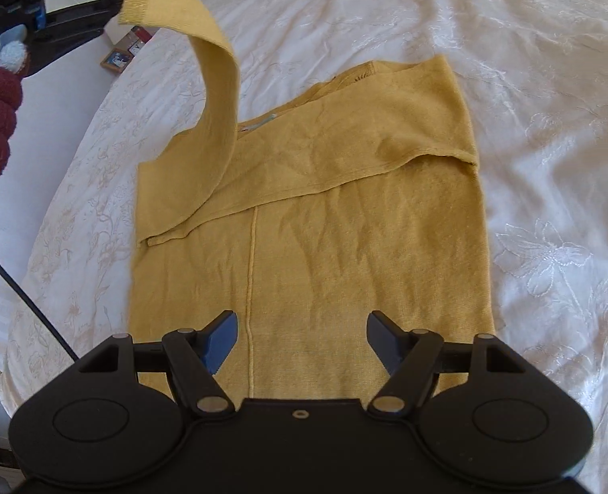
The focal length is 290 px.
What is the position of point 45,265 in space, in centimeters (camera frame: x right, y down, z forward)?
(-62.0, 4.4, 51.7)

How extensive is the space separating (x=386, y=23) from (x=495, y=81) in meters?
0.200

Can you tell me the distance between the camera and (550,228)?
16.2 centimetres

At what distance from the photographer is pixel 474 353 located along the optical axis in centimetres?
7.4

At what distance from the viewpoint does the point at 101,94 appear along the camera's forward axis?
1.361m

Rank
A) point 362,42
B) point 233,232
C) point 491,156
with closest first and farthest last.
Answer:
point 491,156
point 233,232
point 362,42

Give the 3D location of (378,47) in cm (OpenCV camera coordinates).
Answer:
(9.4, -25.0, 30.7)

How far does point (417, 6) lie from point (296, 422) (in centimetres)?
52.2

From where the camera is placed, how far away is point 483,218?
185mm

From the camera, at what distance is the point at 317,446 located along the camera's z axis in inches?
1.80

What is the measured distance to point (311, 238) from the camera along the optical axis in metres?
0.251

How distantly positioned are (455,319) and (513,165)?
0.135 metres

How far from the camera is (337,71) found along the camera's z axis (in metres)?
0.321

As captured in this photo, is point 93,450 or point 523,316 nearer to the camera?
point 93,450

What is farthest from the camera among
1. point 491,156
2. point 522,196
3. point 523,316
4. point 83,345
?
point 83,345

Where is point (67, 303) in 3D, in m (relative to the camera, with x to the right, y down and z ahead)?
(-0.441, 0.106, 0.420)

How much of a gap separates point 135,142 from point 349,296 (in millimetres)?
540

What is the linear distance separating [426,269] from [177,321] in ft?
0.797

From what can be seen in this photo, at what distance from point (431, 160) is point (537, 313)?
0.480ft

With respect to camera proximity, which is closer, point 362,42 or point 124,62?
point 362,42

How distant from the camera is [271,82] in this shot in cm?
36.8

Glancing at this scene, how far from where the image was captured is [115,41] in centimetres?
124.3

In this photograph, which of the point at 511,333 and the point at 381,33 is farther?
the point at 381,33
